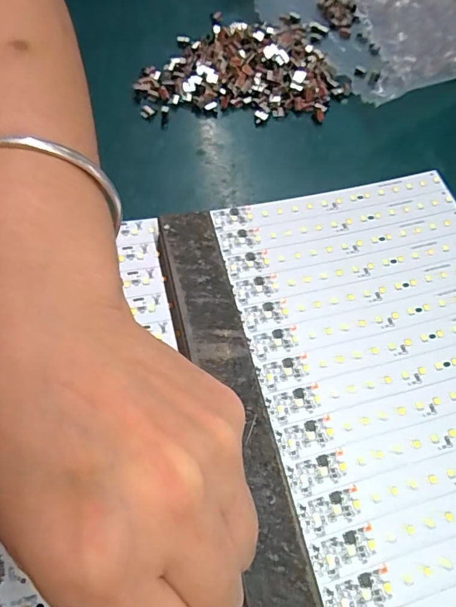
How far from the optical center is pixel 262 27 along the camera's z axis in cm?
35.0

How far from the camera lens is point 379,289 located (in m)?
0.26

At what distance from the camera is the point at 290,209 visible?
11.16 inches

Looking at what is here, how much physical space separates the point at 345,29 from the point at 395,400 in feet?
1.04

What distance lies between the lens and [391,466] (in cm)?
20.6

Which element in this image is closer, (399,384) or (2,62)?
(2,62)

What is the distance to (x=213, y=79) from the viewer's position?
331 millimetres

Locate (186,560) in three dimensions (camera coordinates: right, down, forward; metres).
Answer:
(-0.010, 0.065, 0.108)

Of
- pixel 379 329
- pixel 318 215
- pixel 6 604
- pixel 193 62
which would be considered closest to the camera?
pixel 6 604

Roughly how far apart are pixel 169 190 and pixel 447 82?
233 mm

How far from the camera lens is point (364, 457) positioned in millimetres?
207

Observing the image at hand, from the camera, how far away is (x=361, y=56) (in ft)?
1.20

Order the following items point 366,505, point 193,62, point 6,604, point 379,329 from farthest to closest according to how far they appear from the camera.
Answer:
point 193,62 → point 379,329 → point 366,505 → point 6,604

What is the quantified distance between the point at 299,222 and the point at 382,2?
25.3 cm

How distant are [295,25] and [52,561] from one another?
16.00 inches

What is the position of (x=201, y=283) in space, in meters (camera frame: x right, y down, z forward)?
(-0.012, -0.009, 0.232)

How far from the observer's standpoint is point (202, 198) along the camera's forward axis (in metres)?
0.29

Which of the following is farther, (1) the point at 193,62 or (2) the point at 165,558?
(1) the point at 193,62

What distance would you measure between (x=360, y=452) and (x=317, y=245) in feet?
0.41

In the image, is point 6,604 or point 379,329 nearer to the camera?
point 6,604

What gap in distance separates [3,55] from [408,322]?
0.22 meters

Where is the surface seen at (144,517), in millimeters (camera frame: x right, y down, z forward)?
(-18, 50, 101)

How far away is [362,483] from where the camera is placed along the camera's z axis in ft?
0.66
